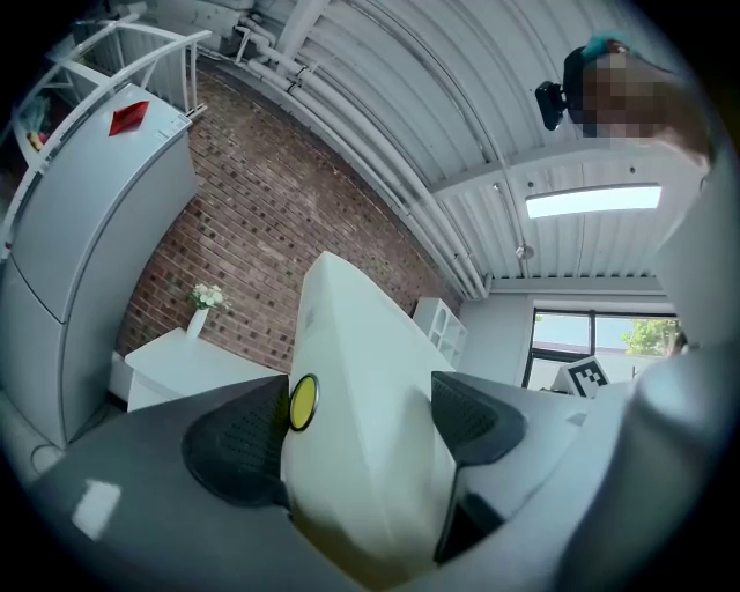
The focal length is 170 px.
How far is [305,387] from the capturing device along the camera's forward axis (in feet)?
0.26

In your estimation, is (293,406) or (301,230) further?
(301,230)

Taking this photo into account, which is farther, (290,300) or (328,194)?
(328,194)

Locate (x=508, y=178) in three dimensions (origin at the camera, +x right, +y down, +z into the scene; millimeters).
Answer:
(1188, -965, 1078)

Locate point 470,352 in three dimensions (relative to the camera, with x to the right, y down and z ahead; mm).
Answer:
(1484, 862, 2245)

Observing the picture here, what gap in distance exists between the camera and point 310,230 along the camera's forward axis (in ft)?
4.10

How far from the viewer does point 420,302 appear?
1.92m

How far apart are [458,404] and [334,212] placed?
153.0 centimetres

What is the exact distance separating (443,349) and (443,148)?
6.959 ft

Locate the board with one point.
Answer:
(360, 441)

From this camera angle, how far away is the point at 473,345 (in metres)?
2.27

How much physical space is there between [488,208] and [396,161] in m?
1.20

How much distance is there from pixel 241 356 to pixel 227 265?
0.59 m

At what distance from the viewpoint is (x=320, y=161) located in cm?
128.3

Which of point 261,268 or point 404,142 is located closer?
point 261,268

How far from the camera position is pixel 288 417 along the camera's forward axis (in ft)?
0.25

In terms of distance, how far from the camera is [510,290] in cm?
223.9

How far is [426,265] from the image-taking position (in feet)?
7.04
